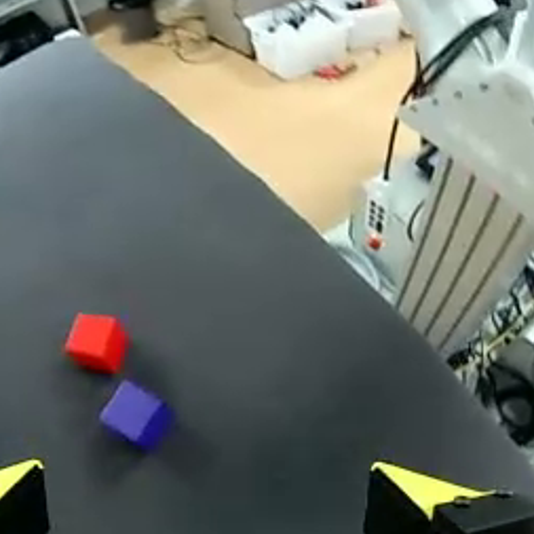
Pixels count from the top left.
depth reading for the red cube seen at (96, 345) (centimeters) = 29.6
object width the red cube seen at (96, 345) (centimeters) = 4.2
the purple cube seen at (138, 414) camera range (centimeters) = 26.5
